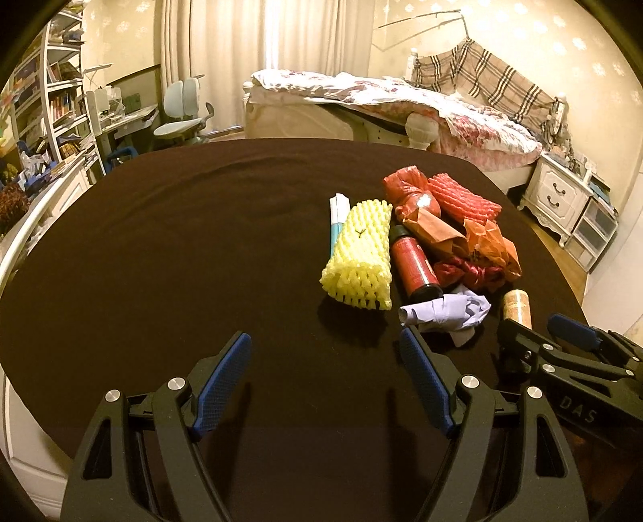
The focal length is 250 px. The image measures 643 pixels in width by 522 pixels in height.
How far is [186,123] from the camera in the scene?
161.1cm

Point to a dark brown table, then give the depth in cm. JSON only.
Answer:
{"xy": [181, 241], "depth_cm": 19.9}

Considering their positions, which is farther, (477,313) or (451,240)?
(451,240)

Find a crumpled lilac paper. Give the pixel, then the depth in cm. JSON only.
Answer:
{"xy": [446, 313], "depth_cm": 13.2}

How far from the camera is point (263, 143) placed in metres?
0.381

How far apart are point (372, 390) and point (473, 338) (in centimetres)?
8.2

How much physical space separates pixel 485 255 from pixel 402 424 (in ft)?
0.452

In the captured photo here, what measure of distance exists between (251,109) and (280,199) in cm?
189.6

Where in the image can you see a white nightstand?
(558,197)

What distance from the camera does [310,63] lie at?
2086 millimetres

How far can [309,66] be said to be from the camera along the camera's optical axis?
211.5 centimetres

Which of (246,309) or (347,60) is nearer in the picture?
(246,309)

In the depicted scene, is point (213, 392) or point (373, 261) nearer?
point (213, 392)

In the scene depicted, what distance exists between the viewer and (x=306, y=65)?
2087 millimetres

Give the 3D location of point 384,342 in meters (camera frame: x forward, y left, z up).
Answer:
(0.144, -0.038, -0.045)

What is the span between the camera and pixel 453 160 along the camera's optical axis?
0.385 m

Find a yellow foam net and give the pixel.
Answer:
(359, 257)

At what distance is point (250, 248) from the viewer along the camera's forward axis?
19.6 cm

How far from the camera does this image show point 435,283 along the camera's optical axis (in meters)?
0.149

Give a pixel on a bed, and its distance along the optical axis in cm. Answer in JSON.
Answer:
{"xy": [402, 109], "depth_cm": 53.3}

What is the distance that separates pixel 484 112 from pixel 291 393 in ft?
6.599

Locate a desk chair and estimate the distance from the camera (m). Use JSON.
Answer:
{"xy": [183, 109], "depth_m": 1.619}

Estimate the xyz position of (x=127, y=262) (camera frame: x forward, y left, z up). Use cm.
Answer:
(17.8, 18.4, 0.8)
